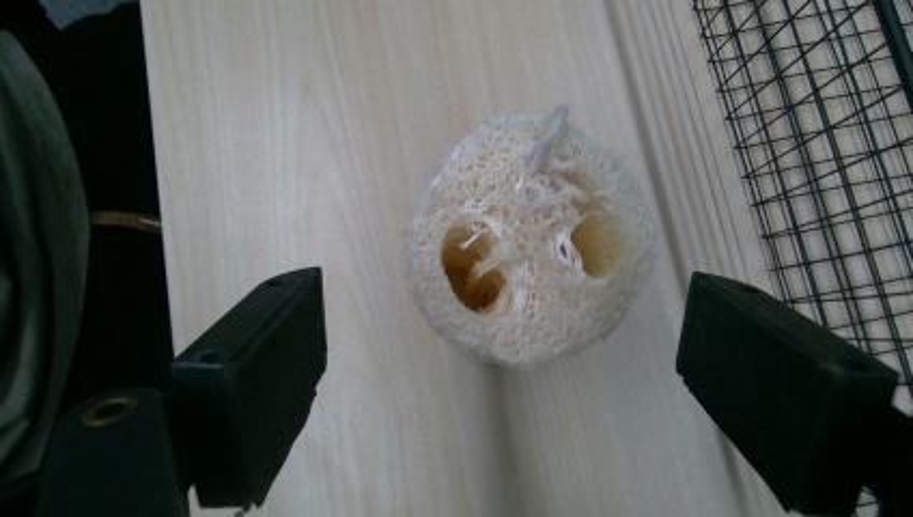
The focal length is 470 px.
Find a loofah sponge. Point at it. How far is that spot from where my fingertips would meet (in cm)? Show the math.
Where the fingertips would meet: pixel (492, 285), depth ≈ 11.2 cm
Loofah sponge: pixel (528, 255), depth ≈ 11.1 cm
Ahead = object depth - fingertip depth = 11.1 - 11.2 = -0.1 cm
Right of the fingertips ≈ 0.8 cm
Down from the fingertips ≈ -0.7 cm
Distance = sqrt(ahead^2 + right^2 + down^2) = sqrt((-0.1)^2 + 0.8^2 + (-0.7)^2) = 1.1 cm
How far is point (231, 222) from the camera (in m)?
0.198
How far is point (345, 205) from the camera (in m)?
0.198
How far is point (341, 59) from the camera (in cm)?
20.8
